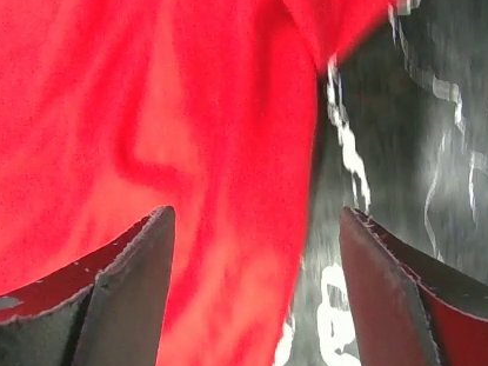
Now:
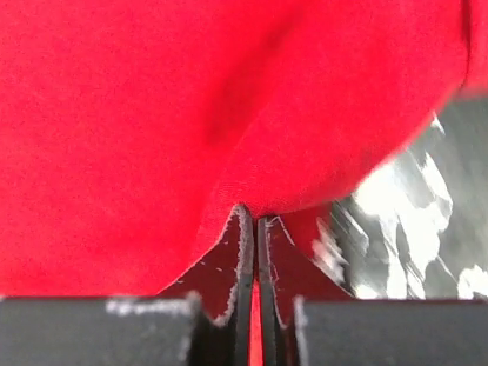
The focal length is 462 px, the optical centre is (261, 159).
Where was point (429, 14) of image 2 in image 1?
[243, 32]
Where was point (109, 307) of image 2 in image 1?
on the gripper
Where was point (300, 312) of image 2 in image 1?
on the gripper
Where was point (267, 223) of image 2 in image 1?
on the gripper
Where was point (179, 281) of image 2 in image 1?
on the gripper
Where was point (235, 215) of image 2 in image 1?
on the gripper
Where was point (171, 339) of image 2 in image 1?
on the gripper
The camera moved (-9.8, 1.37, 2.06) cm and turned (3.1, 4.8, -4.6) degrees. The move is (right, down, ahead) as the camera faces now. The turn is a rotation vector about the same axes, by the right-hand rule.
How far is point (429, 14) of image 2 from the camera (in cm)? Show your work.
In image 1: (243, 32)
Lens distortion: small
Corrected for the turn = (243, 32) rotated by (-3.1, -4.8, 4.6) degrees = (214, 55)
Parallax in x = 214 − 429 = -215 px
Pixels from centre = 214 − 261 = -47 px
Depth = (focal length × move right − pixels from centre × move ahead) ÷ parallax = (462 × (-9.8) − (-47) × 2.06) ÷ (-215) = (-4527.6 − (-96.82)) ÷ (-215) = -4430.78 ÷ (-215) = 20.6 cm
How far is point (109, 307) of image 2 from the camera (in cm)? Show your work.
In image 1: it moves with the camera, so can't triangulate
Estimated depth ≈ 3.4 cm
